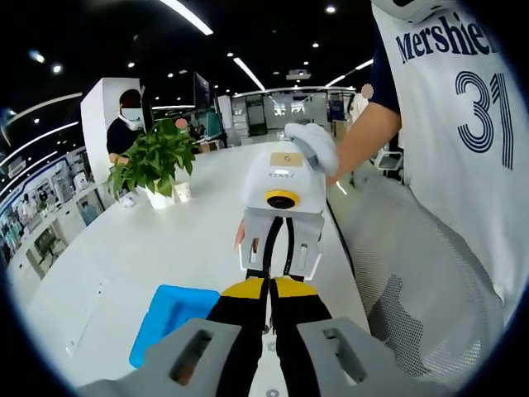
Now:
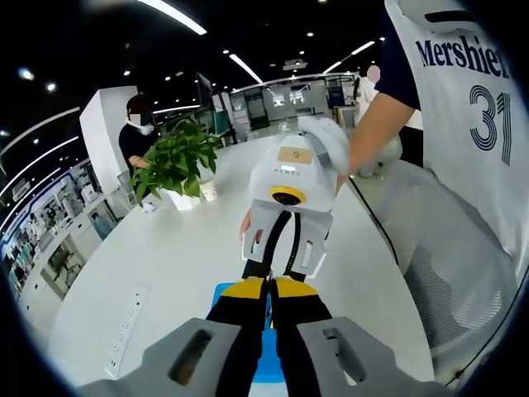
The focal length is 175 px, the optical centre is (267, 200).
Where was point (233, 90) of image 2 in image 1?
[235, 94]
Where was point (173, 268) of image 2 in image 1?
[134, 263]
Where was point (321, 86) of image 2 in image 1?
[323, 99]
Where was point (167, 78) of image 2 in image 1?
[170, 75]
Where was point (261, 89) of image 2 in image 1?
[263, 96]
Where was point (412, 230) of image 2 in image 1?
[382, 255]
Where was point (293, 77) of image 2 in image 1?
[295, 87]
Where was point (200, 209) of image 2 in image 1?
[174, 209]
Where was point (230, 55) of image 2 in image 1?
[234, 59]
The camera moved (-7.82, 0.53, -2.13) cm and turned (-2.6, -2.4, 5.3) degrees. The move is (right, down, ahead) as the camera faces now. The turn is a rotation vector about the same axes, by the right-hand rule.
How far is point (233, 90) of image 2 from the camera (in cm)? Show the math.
In image 1: (235, 94)
Lens distortion: too large to triangulate
Estimated depth ≈ 521.7 cm
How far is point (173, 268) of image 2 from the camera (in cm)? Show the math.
In image 1: (134, 263)
Lens distortion: too large to triangulate
Estimated depth ≈ 39.2 cm
